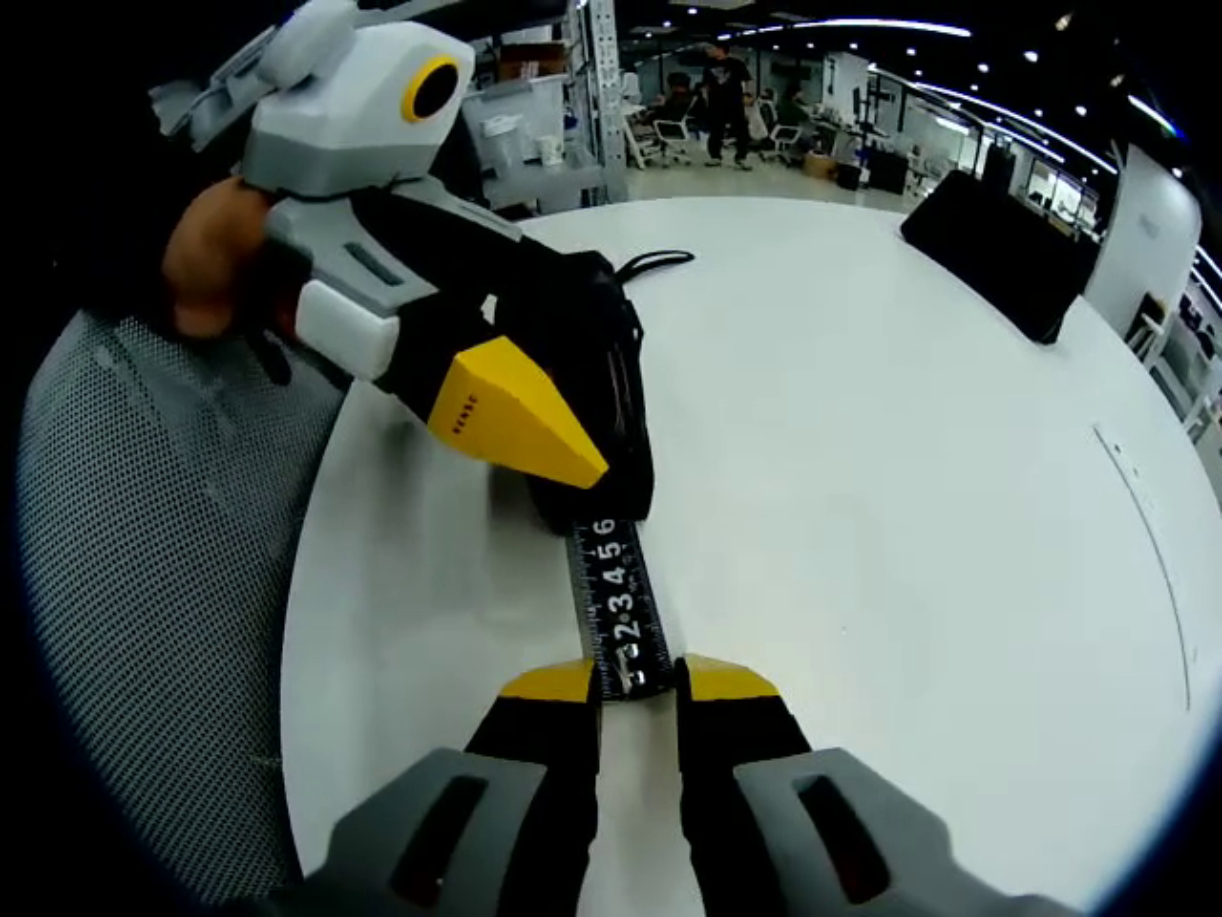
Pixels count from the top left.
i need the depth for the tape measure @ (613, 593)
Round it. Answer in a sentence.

The depth of the tape measure @ (613, 593) is 0.13 metres.

